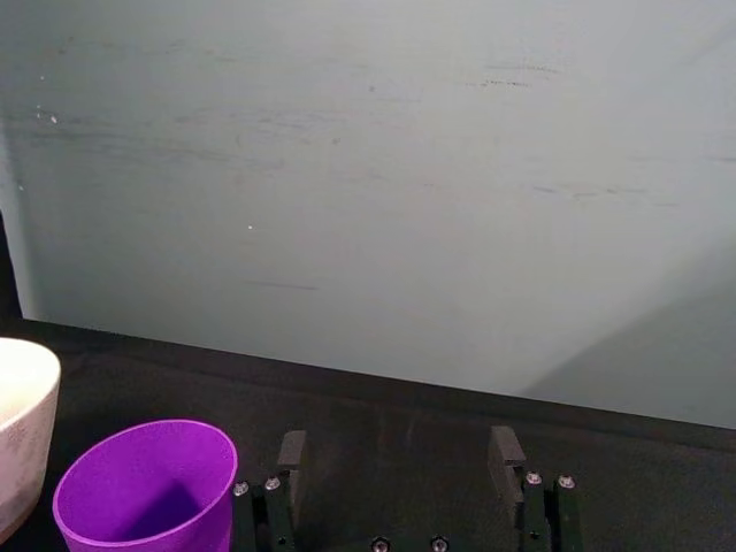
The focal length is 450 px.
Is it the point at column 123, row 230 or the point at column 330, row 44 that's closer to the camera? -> point at column 330, row 44
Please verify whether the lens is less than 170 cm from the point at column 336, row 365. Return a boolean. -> true
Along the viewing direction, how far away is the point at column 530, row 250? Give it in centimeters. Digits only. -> 65
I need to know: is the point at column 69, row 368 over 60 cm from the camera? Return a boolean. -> false
